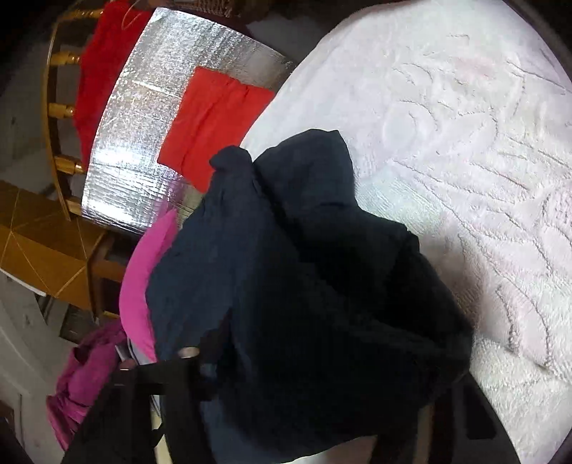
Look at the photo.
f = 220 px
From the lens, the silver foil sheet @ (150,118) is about 0.592 metres away.
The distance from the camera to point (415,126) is 0.107 metres.
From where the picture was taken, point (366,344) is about 0.080 metres away.
